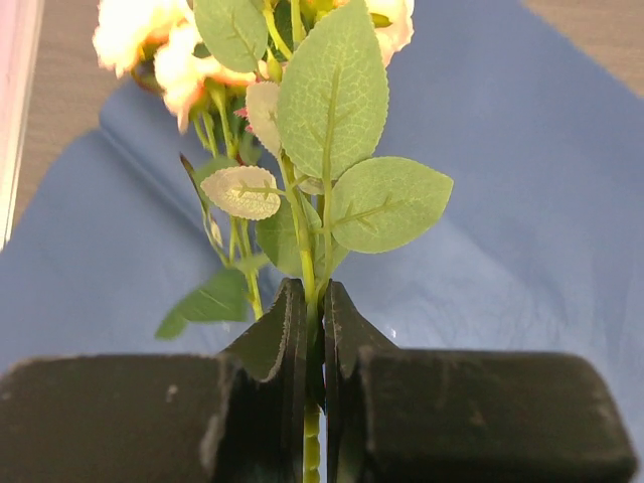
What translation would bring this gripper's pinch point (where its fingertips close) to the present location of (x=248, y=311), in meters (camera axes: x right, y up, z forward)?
(-0.052, -0.032, 0.145)

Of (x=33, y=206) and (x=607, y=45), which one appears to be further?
(x=33, y=206)

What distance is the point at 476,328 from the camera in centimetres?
27.2

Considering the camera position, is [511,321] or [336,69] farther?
[511,321]

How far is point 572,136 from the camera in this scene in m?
0.264

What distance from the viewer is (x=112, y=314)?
1.022 feet

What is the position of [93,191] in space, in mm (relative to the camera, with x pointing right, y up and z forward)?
(-183, 42, 312)

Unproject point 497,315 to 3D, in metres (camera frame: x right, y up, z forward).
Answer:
(0.120, -0.049, 0.270)

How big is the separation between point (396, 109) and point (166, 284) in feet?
0.709

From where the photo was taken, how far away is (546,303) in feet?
0.873

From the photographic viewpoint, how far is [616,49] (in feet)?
0.854

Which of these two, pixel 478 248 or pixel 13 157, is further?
pixel 13 157

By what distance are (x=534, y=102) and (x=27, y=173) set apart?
39.6 centimetres

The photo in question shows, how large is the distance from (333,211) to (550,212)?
8.35 inches

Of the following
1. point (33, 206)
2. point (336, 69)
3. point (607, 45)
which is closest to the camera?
point (336, 69)

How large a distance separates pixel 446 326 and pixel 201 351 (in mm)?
183

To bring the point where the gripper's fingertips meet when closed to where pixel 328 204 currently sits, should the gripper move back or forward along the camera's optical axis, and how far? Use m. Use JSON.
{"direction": "back", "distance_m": 0.033}

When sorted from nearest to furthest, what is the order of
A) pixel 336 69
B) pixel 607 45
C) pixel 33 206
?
pixel 336 69, pixel 607 45, pixel 33 206

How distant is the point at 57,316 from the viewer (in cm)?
31.8

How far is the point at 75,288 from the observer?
316mm

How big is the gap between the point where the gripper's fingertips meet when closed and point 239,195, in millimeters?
47

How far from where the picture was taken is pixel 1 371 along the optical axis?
32.6 cm

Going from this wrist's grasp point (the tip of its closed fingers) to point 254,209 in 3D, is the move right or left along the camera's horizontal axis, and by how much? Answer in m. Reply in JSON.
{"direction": "left", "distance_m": 0.019}

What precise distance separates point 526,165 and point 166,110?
0.873 ft

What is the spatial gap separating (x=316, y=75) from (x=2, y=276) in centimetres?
35.4

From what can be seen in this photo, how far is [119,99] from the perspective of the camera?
0.309 meters

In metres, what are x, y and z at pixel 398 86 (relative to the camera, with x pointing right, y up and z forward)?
(0.054, 0.112, 0.279)
